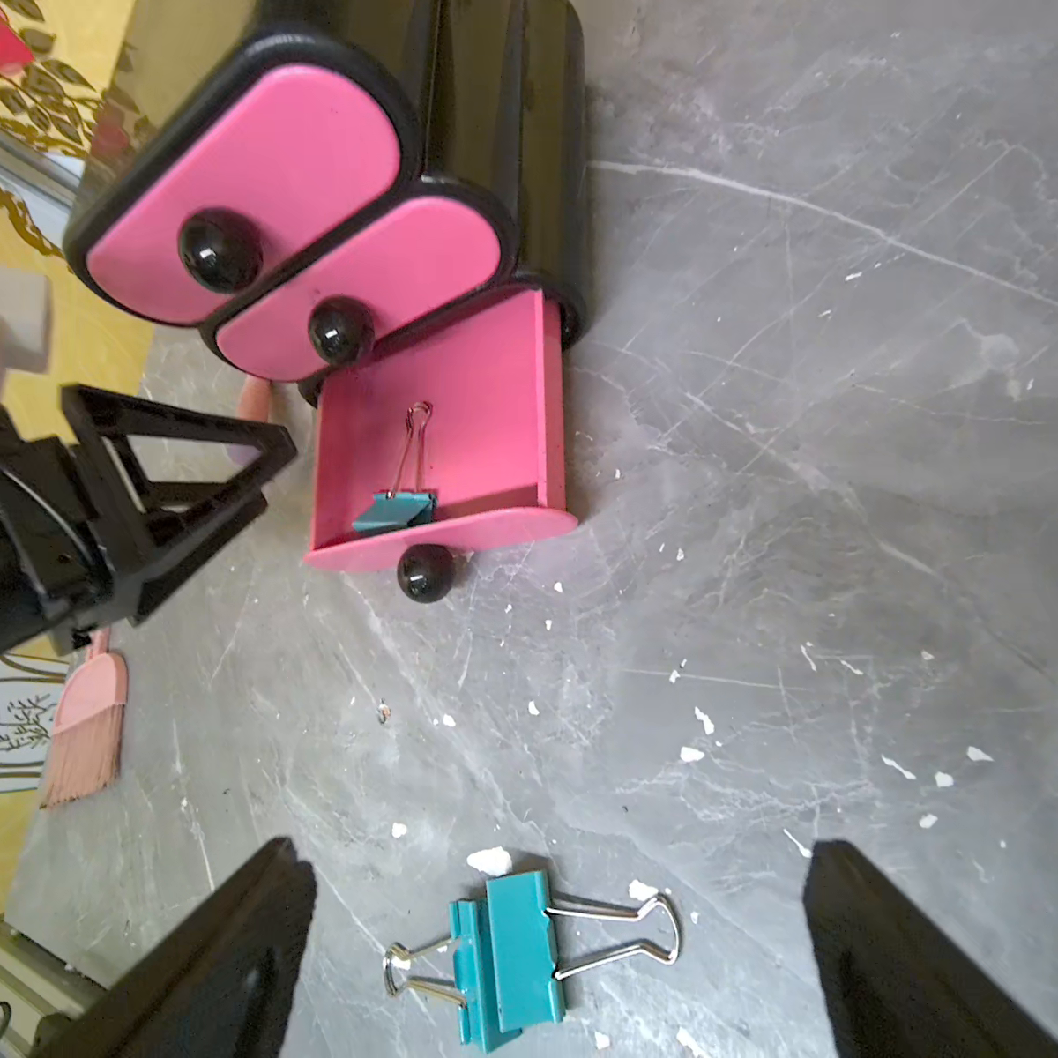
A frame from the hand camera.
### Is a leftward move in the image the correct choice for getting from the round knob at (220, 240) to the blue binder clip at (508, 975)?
no

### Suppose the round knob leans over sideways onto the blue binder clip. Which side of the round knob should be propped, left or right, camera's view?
right

